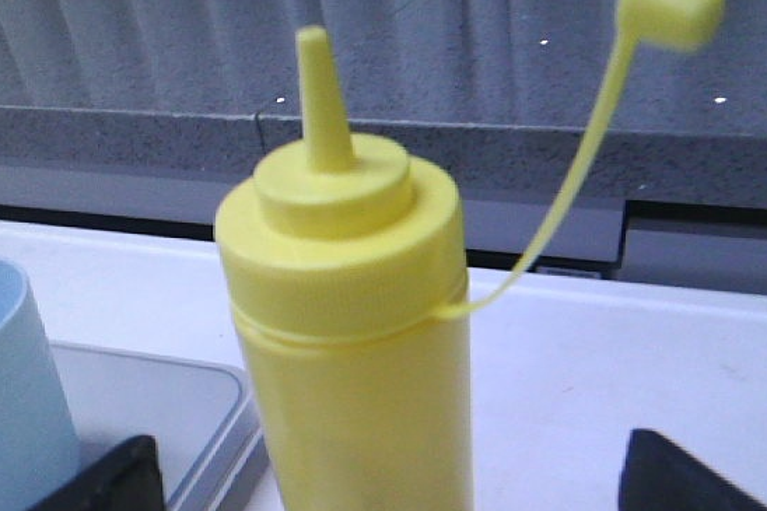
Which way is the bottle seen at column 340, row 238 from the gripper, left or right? left
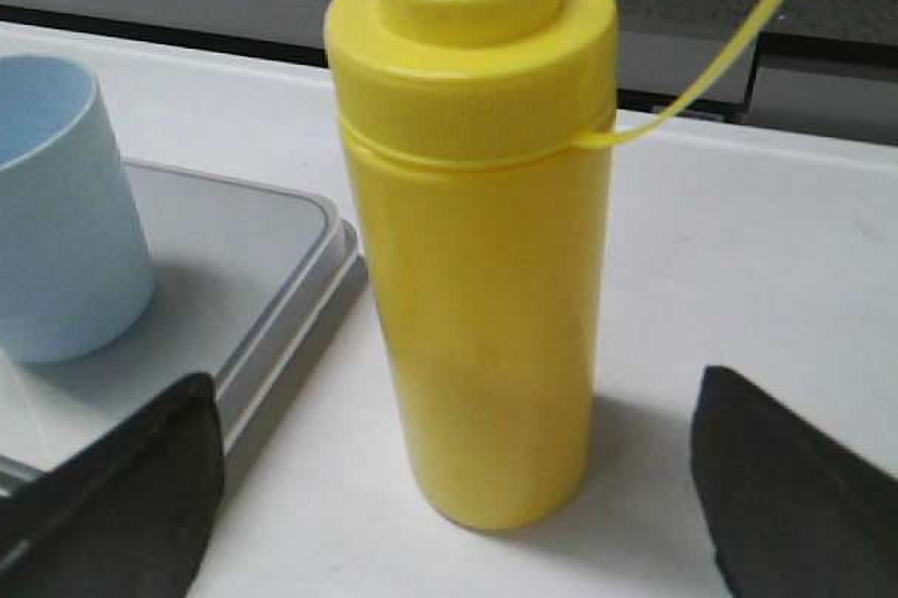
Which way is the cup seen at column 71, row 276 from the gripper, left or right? left
